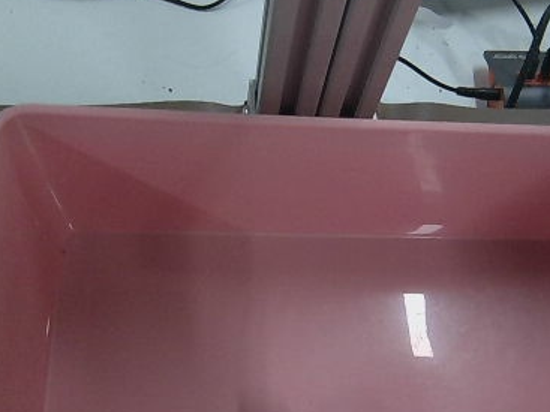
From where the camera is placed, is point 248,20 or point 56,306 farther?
point 248,20

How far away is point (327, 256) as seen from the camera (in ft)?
1.189

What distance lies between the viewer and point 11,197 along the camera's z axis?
28.7 cm

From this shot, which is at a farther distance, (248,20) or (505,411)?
(248,20)

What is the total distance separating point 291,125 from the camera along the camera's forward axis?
0.925 ft

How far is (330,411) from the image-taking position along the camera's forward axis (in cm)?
32.8

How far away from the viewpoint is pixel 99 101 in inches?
20.25

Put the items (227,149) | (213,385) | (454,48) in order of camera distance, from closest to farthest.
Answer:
(227,149) → (213,385) → (454,48)

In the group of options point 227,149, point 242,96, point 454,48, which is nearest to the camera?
point 227,149

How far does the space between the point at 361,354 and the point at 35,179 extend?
0.173m

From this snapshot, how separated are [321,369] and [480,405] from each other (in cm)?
8.0

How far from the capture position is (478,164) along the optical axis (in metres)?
0.305

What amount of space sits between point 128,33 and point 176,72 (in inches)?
2.01

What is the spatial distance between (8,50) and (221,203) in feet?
0.918

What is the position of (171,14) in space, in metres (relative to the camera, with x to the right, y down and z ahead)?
(-0.081, -0.151, 0.555)

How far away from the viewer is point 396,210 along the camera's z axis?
1.127ft

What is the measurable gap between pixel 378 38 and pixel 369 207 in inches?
3.20

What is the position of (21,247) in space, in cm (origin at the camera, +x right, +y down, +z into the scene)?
(-10.7, 1.8, 29.8)

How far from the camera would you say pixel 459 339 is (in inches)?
13.75

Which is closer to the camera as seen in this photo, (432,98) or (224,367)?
(224,367)

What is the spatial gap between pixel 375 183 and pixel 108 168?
0.393 ft

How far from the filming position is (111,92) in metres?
0.520

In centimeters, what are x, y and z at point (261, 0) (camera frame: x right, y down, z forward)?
(-1.1, -16.6, 56.9)
